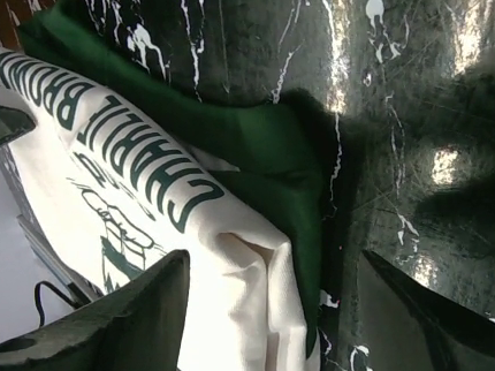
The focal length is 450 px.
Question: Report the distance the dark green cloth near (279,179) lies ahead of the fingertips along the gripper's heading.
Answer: 3.2cm

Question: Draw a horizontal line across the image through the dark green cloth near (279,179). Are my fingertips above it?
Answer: no

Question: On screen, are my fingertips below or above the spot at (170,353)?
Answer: above

